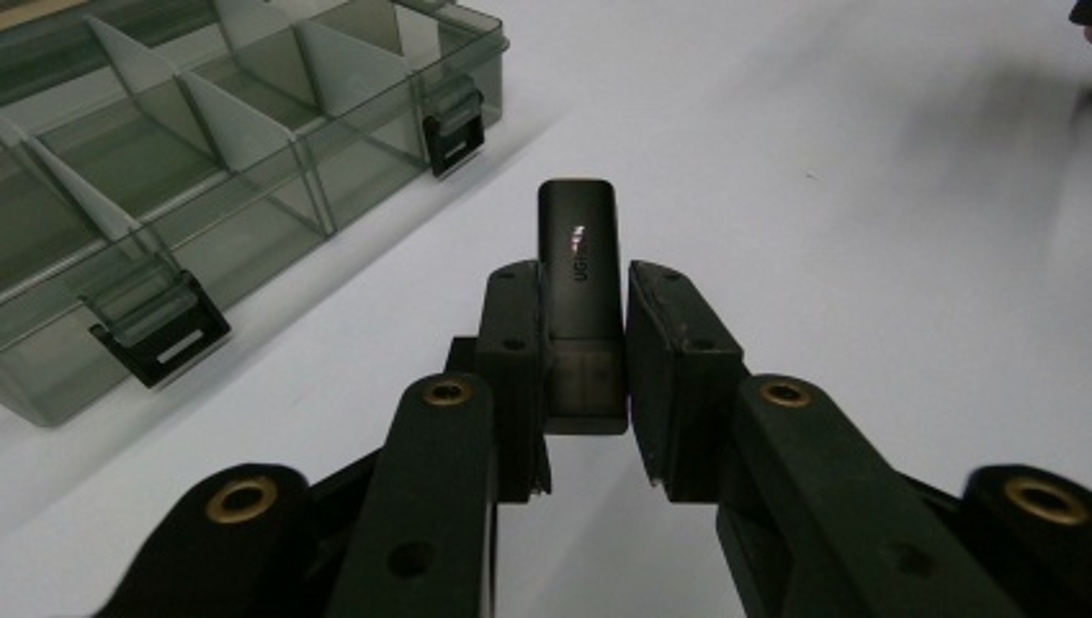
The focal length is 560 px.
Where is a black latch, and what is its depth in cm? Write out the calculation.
Location: (451, 124)
Endpoints: (453, 83), (453, 166)
Apparent span = 166 - 83 = 83 px
Actual span: about 3.1 cm
Distance from the camera = focal length * actual span / apparent span = 560 * 3.1 / 83 = 20.9 cm
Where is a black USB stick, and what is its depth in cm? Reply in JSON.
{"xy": [578, 222], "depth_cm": 11.1}
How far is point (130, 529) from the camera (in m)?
0.134
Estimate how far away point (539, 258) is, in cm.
11.0
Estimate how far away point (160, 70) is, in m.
0.196
